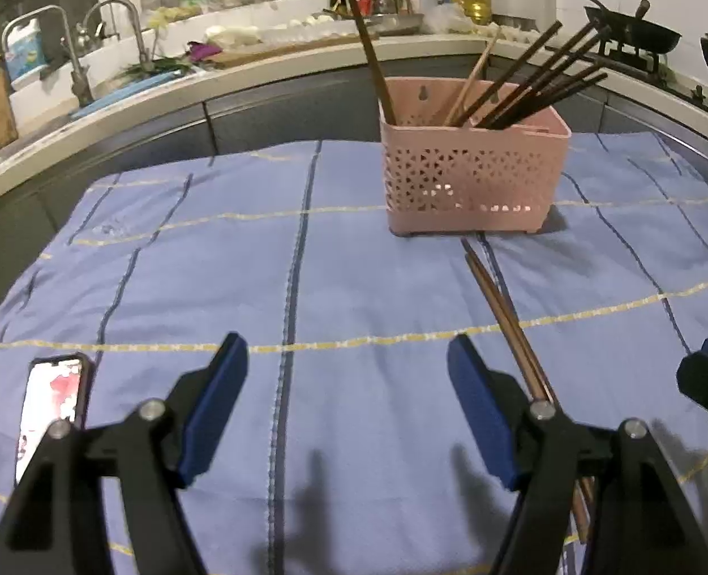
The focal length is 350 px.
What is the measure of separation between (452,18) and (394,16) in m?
0.198

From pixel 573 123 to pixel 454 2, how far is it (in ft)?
1.925

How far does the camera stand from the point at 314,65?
585mm

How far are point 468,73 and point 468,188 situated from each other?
73.2cm

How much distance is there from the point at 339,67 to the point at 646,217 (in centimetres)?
61.4

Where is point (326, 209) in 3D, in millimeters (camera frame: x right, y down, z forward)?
(-27, -77, 339)

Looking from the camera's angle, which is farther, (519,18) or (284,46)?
(519,18)

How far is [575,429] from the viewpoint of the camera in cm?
6.6

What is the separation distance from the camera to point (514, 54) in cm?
68.5

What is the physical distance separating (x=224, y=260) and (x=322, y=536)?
0.758 feet

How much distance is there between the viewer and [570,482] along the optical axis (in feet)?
0.171

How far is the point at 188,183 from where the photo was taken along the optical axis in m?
0.396

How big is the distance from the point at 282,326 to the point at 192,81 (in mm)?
541

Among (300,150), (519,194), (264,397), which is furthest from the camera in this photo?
(300,150)

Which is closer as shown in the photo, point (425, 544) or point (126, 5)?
point (425, 544)

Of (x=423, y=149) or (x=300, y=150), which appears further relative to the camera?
(x=300, y=150)

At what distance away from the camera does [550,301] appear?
246 mm

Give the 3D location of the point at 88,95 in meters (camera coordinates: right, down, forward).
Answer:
(-0.719, -0.499, 0.629)

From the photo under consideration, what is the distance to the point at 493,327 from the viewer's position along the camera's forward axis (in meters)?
0.235

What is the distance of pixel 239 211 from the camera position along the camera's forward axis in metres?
0.345

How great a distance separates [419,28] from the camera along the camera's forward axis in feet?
2.601

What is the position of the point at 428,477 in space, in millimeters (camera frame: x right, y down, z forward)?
(41, 106, 170)

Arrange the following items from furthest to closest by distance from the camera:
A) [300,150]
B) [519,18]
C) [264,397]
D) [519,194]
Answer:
[519,18] > [300,150] > [519,194] > [264,397]
